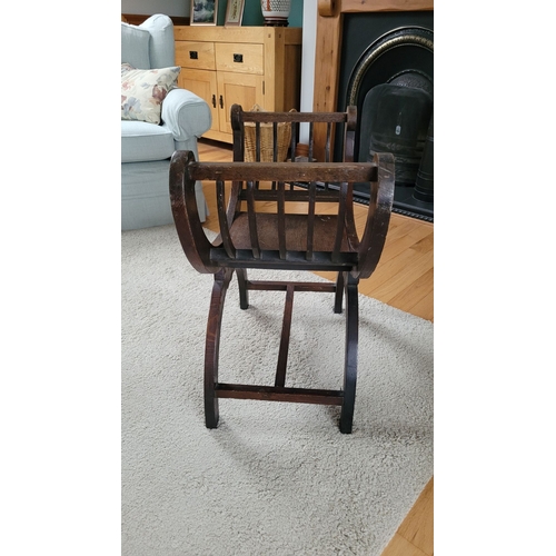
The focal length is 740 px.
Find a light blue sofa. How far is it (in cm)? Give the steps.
Position in the image: (157, 137)
Opposite edges: (155, 224), (159, 15)
Apparent span = √((159 - 155)² + (224 - 15)²) = 209 px
Actual span ≈ 90.6 cm
Distance from the camera = focal length · actual span / apparent span = 740 · 90.6 / 209 = 320.8 cm
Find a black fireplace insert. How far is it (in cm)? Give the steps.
Position in the image: (391, 100)
Opposite edges: (378, 13), (411, 216)
Apparent span = √((411 - 378)² + (216 - 13)²) = 206 px
Actual span ≈ 100.8 cm
Distance from the camera = focal length · actual span / apparent span = 740 · 100.8 / 206 = 362.1 cm
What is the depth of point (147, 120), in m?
3.27
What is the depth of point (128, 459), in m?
2.15
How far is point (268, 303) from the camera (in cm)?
274.8
